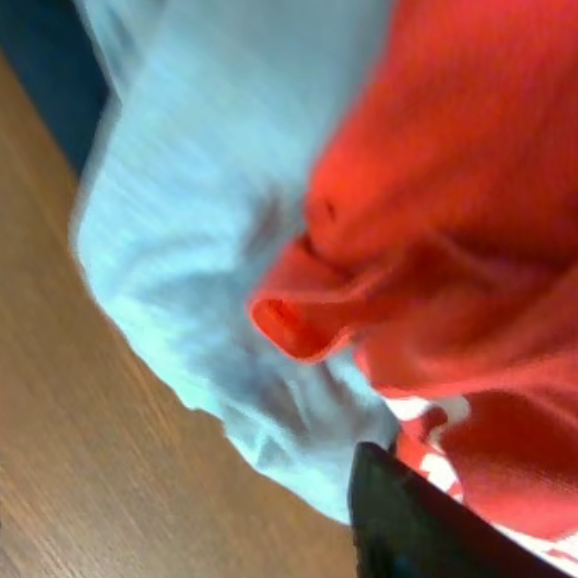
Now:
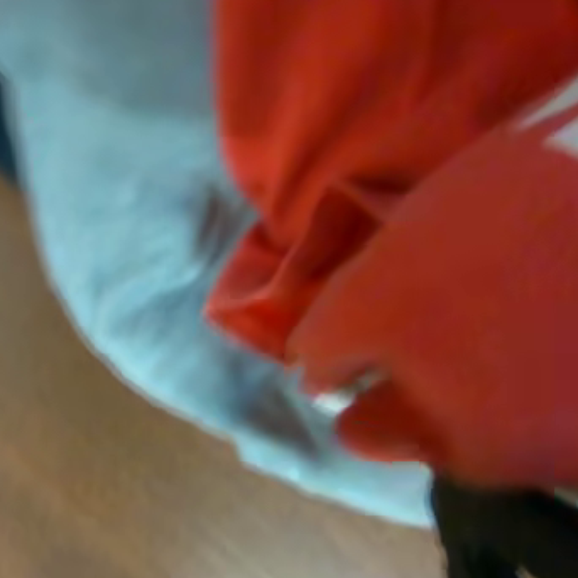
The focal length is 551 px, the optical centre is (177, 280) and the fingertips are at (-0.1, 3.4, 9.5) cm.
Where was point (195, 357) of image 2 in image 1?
[222, 337]
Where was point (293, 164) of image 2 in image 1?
[378, 203]
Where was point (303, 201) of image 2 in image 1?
[374, 235]
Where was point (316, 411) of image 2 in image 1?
[318, 403]
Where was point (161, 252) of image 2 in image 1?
[215, 237]
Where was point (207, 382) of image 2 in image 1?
[229, 361]
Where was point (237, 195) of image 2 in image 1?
[296, 205]
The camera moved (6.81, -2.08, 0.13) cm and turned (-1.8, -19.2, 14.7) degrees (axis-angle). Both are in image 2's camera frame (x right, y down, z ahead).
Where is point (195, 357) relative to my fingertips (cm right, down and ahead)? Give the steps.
Match in image 1: (222, 337)
Lens distortion: small
Without the rotation = (222, 337) rotated by (1.8, 19.2, -14.7) degrees = (431, 284)
Parallax in x = 431 - 195 = 236 px
Pixels from centre = 431 - 177 = 254 px
Depth = (focal length · move right - pixels from centre · move ahead) / parallax = (551 · 6.81 - 254 · 0.13) / 236 = (3752.31 - 33.02) / 236 = 3719.29 / 236 = 15.8 cm
Right of the camera = (x - centre x) · depth / focal length = (195 - 177) · 15.8 / 551 = 0.5 cm
Down from the camera = (y - centre y) · depth / focal length = (357 - 280) · 15.8 / 551 = 2.2 cm
Offset = (right, down, depth) - fingertips = (0.5, 2.2, 15.8) - (-0.1, 3.4, 9.5) = (0.6, -1.2, 6.3) cm
Between the fingers? no
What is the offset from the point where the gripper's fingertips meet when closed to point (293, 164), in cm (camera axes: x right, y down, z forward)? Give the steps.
Match in image 1: (378, 203)
Lens distortion: small
Without the rotation = (378, 203) rotated by (1.8, 19.2, -14.7) degrees = (590, 82)
Parallax in x = 590 - 293 = 297 px
Pixels from centre = 590 - 177 = 413 px
Depth = (focal length · move right - pixels from centre · move ahead) / parallax = (551 · 6.81 - 413 · 0.13) / 297 = (3752.31 - 53.69) / 297 = 3698.62 / 297 = 12.5 cm
Right of the camera = (x - centre x) · depth / focal length = (293 - 177) · 12.5 / 551 = 2.6 cm
Down from the camera = (y - centre y) · depth / focal length = (164 - 280) · 12.5 / 551 = -2.6 cm
Offset = (right, down, depth) - fingertips = (2.6, -2.6, 12.5) - (-0.1, 3.4, 9.5) = (2.7, -6.0, 3.0) cm
Between the fingers? no
